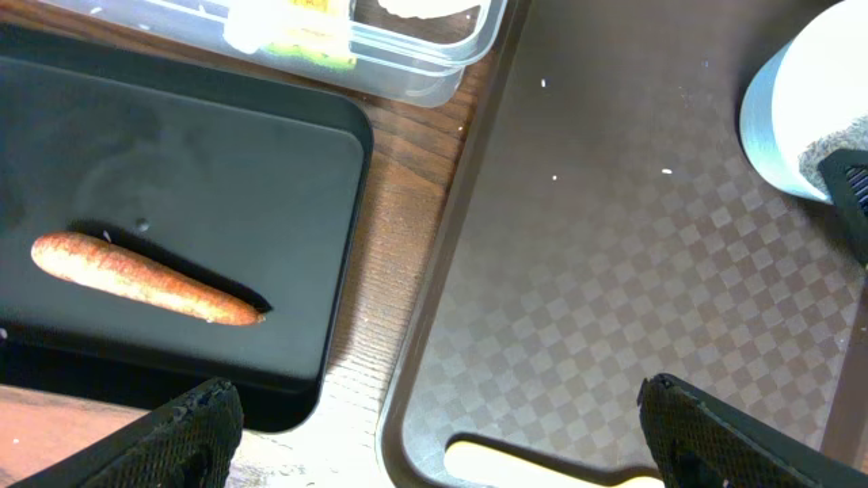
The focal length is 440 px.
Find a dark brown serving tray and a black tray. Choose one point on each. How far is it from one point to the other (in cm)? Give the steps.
Dark brown serving tray: pixel (631, 265), depth ≈ 28.7 cm
Black tray: pixel (221, 155), depth ≈ 27.6 cm
Difference in the image plane ≈ 27.1 cm
Depth difference = 28.7 − 27.6 = 1.1 cm
Distance = √(difference in the image plane² + depth difference²) = √(27.1² + 1.1²) = 27.1 cm
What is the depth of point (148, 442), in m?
0.069
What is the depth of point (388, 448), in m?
0.277
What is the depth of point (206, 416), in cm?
8.4
